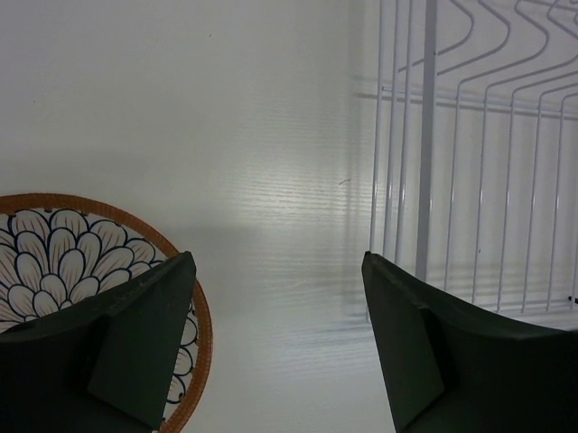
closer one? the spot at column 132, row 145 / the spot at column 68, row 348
the spot at column 68, row 348
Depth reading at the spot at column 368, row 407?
0.322 meters
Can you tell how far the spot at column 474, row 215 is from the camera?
0.338 meters
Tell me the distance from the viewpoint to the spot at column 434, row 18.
0.316 meters
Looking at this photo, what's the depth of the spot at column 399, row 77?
0.311 meters
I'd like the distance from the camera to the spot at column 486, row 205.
0.342 meters
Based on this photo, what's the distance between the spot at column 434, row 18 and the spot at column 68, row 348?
0.366 meters
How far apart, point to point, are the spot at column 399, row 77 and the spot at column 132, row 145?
0.230 meters
